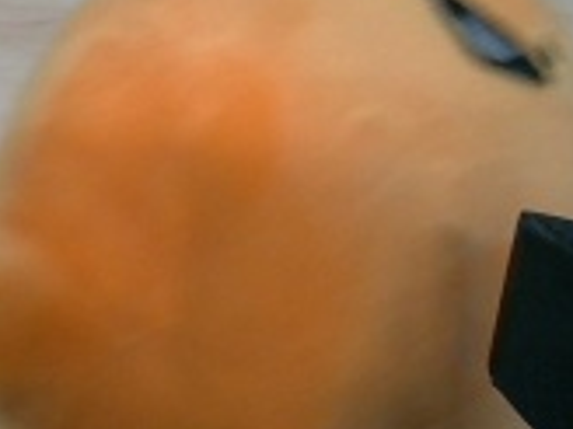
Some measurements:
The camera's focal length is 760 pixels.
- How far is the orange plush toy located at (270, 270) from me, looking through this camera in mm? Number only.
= 111
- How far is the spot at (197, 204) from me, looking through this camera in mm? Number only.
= 112
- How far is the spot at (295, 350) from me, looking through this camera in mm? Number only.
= 111
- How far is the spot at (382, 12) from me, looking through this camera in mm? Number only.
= 131
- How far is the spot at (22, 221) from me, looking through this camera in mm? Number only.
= 107
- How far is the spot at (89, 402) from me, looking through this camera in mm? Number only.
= 109
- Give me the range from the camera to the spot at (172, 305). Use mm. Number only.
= 110
